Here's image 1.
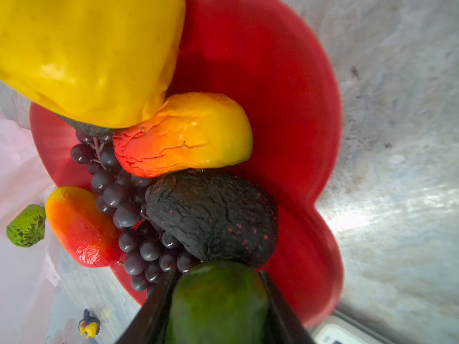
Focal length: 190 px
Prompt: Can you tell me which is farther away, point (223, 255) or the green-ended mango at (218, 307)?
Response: Point (223, 255).

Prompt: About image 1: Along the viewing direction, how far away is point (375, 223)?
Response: 12.1 centimeters.

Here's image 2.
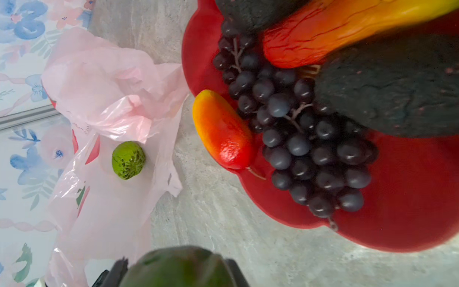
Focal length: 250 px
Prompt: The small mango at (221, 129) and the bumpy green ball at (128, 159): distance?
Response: 29.3 centimeters.

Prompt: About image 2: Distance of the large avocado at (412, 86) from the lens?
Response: 15.7 centimeters.

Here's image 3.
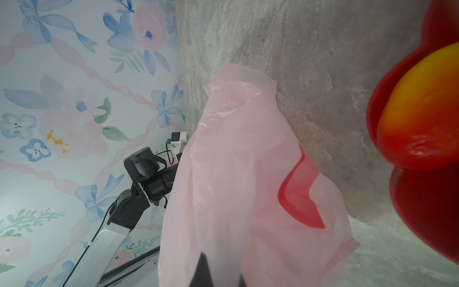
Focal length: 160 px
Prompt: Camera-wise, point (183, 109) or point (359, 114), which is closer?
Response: Point (359, 114).

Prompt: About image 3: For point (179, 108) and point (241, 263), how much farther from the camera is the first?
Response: 62.5 centimeters.

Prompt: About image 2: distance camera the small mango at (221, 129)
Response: 24.2 centimeters.

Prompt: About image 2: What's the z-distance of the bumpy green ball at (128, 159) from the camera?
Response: 46.2 centimeters.

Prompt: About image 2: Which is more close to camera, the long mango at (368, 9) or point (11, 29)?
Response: The long mango at (368, 9).

